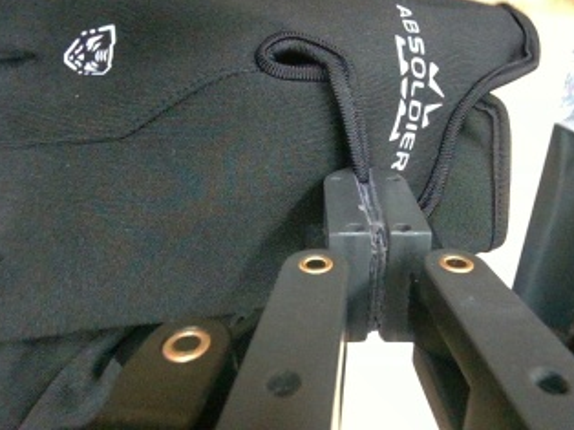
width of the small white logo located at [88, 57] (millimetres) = 13
